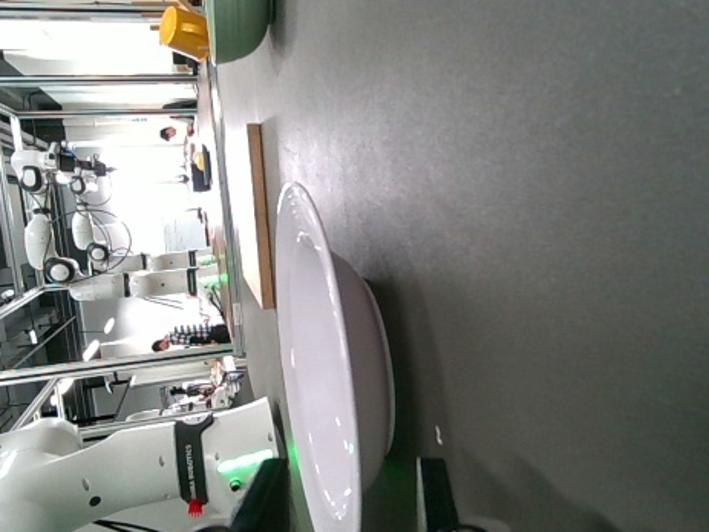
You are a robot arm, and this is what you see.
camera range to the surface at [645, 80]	4.5 inches
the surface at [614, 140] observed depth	4.9 inches
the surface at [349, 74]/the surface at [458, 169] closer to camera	the surface at [458, 169]
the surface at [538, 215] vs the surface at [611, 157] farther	the surface at [538, 215]
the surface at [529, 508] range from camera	6.8 inches
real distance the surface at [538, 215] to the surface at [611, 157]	1.3 inches
